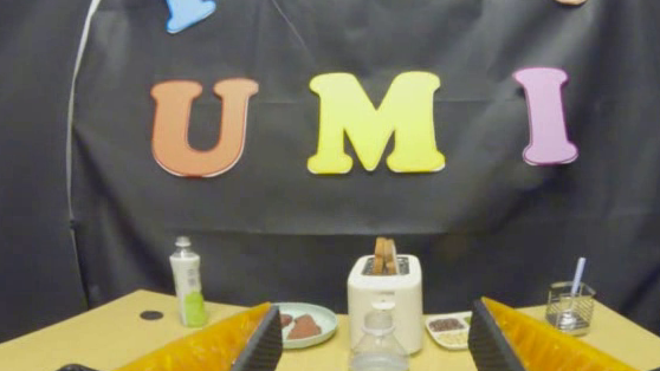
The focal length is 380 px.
Which one is more distant from the lens: the point at (142, 297) or the white toaster at (385, 298)?
(a) the white toaster at (385, 298)
(b) the point at (142, 297)
b
What's the distance from my viewpoint to the small dish at (448, 330)?
(a) 622 mm
(b) 323 mm
(c) 168 mm
a
Quick one: depth of the point at (283, 221)?
(a) 897 mm
(b) 575 mm
a
